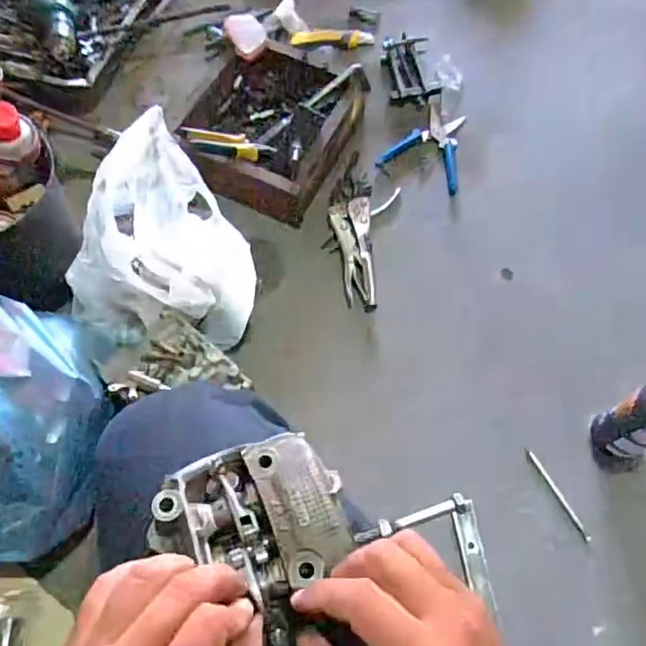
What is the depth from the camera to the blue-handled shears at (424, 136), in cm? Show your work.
Edges: (376, 161), (456, 193)
Real span across the line of sight ≈ 13.7 cm
Span in the image = √((456 - 376)² + (193 - 161)²) = 86 px
Focal length ≈ 610 px
Distance = focal length × real span / span in the image = 610 × 13.7 / 86 = 97.2 cm
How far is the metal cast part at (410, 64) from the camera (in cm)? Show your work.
Edges: (402, 33), (422, 103)
Real span across the line of sight ≈ 12.1 cm
Span in the image = √((422 - 402)² + (103 - 33)²) = 73 px
Distance = focal length × real span / span in the image = 610 × 12.1 / 73 = 101.1 cm
